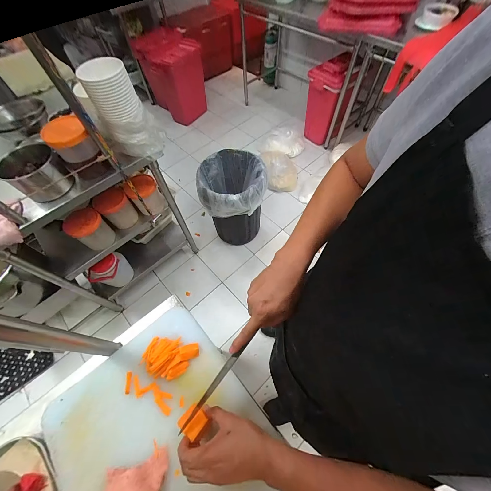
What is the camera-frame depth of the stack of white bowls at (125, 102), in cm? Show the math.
Opposite edges: (93, 58), (152, 159)
Physical size across the view ≈ 40.9 cm
Apparent size = √((152 - 93)² + (159 - 58)²) = 117 px
Focal length ≈ 230 px
Depth = focal length · physical size / apparent size = 230 · 40.9 / 117 = 80.4 cm
